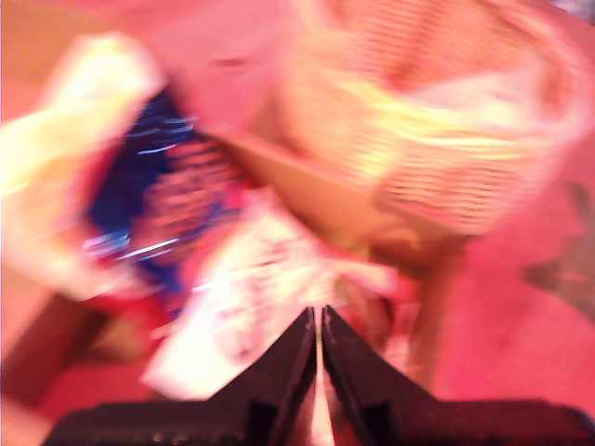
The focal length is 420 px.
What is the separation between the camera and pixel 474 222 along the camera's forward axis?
11.28 inches

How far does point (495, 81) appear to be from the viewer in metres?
0.32

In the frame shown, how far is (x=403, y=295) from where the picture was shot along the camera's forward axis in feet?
0.96

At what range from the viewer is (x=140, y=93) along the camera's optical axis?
8.22 inches

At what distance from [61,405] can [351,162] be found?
224 millimetres

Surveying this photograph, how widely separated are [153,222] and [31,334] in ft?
0.26

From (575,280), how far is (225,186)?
284 mm

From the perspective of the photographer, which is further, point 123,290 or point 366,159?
point 366,159

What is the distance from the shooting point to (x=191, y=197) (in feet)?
0.74

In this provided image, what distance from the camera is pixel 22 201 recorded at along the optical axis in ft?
0.56

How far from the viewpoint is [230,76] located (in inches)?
15.49

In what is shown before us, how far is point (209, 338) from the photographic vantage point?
0.21 meters

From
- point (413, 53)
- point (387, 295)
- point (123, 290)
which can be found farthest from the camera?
point (413, 53)

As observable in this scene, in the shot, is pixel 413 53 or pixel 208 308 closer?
pixel 208 308

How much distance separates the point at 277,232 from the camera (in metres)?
0.25

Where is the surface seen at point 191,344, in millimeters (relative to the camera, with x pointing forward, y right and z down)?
(208, -55, 57)

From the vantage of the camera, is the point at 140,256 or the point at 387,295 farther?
the point at 387,295

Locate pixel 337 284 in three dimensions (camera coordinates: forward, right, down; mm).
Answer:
(252, 20, 34)

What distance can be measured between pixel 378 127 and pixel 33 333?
0.22 metres

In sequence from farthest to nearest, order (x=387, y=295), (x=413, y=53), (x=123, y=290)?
(x=413, y=53) > (x=387, y=295) > (x=123, y=290)

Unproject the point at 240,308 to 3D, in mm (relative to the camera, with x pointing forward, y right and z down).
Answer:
(221, -34, 43)

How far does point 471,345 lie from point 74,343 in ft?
0.83

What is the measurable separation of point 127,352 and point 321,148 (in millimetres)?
184
